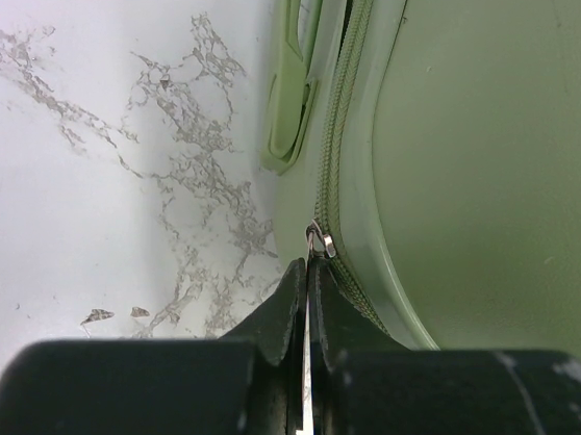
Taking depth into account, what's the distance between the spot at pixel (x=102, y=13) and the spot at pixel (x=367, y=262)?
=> 224 mm
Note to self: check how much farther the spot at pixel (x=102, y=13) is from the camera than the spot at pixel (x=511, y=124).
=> 155 mm
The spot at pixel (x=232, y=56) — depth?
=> 268 mm
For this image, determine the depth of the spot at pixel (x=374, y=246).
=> 122 mm
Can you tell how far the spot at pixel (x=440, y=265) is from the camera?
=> 111 mm
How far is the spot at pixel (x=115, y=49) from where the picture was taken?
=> 244 mm
